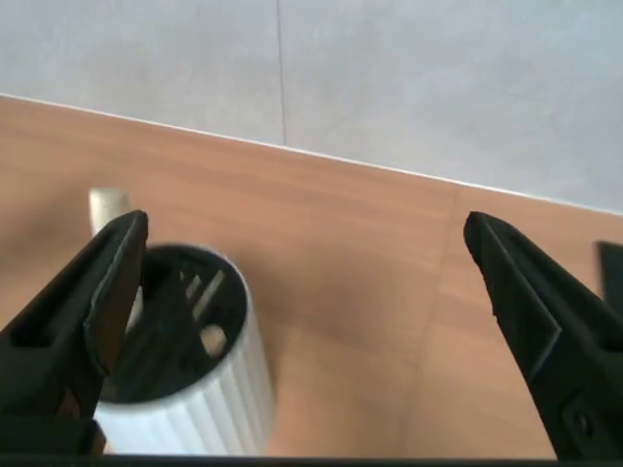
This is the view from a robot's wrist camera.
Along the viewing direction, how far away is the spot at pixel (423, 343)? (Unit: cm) Approximately 52.1 centimeters.
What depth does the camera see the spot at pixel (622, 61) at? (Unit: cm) I'd estimate 50.7 centimeters.
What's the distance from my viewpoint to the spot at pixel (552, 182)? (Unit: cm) Somewhere near 62.7 centimeters.
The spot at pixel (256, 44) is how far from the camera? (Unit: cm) 64.5 centimeters from the camera.
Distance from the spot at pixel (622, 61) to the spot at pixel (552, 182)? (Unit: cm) approx 17.1 centimeters
